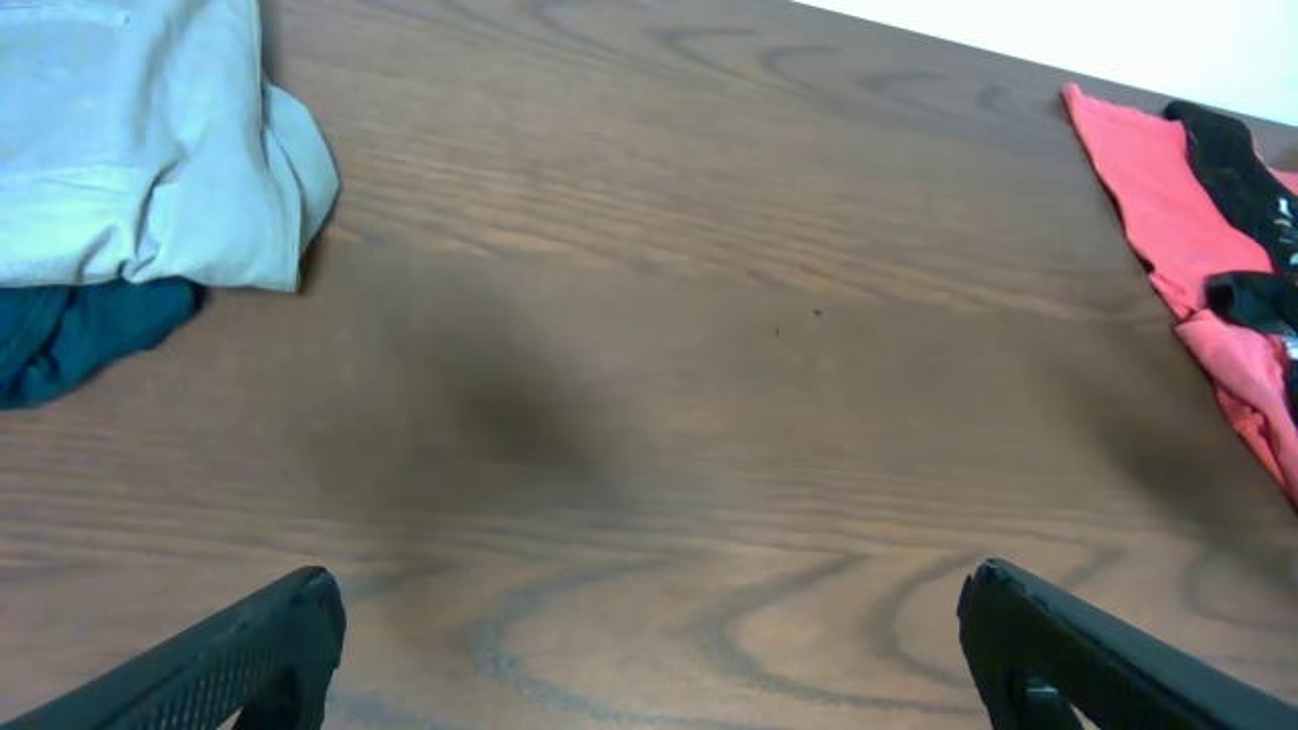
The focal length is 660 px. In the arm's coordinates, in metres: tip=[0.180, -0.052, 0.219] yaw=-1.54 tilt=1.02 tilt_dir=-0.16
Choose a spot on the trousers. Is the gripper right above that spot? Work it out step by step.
Trousers: at (142, 142)
Where the gripper would land: (494, 698)
Error right in the image ≈ -0.189 m
Error up in the image ≈ 0.215 m
Image right, in the arm's axes = (cos(yaw), sin(yaw)) = (cos(-1.54), sin(-1.54)) = (0.031, -1.000)
Image up, in the arm's axes = (-sin(yaw), cos(yaw)) = (1.000, 0.031)
Move = error right × image right + error up × image up = -0.189 × (0.031, -1.000) + 0.215 × (1.000, 0.031) = (0.209, 0.196) m
New position = tip + move = (0.180, -0.052) + (0.209, 0.196) = (0.389, 0.144) m
Distance to move = √(0.209² + 0.196²) = 0.287 m
Lined up (within 0.02 m)? 0.287 ≥ 0.02, so no
